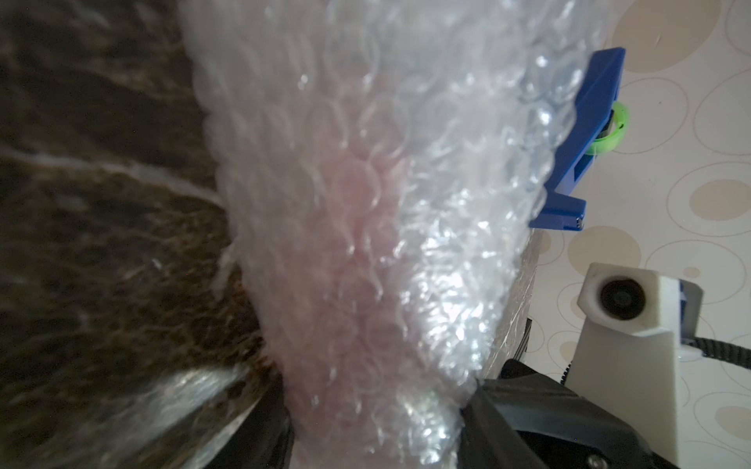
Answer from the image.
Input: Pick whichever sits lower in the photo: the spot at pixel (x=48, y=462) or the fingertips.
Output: the spot at pixel (x=48, y=462)
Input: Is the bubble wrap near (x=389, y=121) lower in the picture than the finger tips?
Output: no
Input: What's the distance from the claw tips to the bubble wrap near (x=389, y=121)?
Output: 3.3 inches
